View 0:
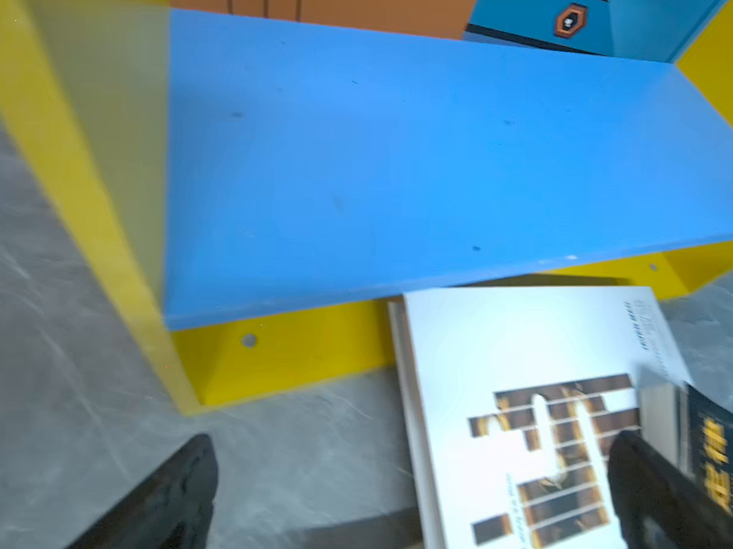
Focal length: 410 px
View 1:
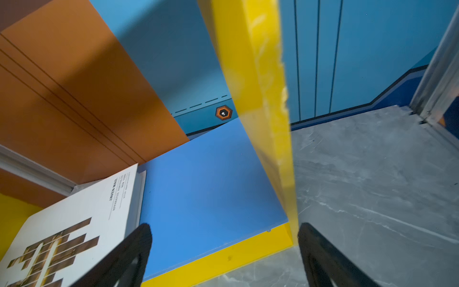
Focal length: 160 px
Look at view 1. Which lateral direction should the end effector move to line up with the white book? left
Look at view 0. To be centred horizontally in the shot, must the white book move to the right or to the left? left
